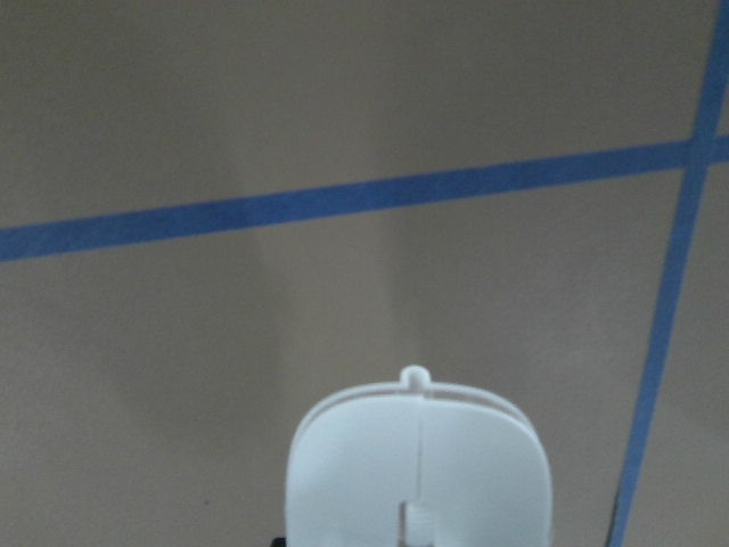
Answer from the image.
From the viewpoint of this photo, the surface at column 539, row 42 is 18 centimetres away.
Relative to the camera, the surface at column 353, row 280 sits at a depth of 20 centimetres.
The distance between the lens and the surface at column 690, row 396 is 26 centimetres.
The camera is separated from the surface at column 709, row 213 by 22 centimetres.
The straight-line distance between the surface at column 606, row 479 and the surface at column 690, row 396 is 6 centimetres.
Measured from the camera, the surface at column 606, row 479 is 27 centimetres away.
In camera coordinates, the surface at column 96, row 386 has a depth of 20 centimetres.
The straight-line distance between the surface at column 709, row 213 and the surface at column 539, row 42 is 11 centimetres.
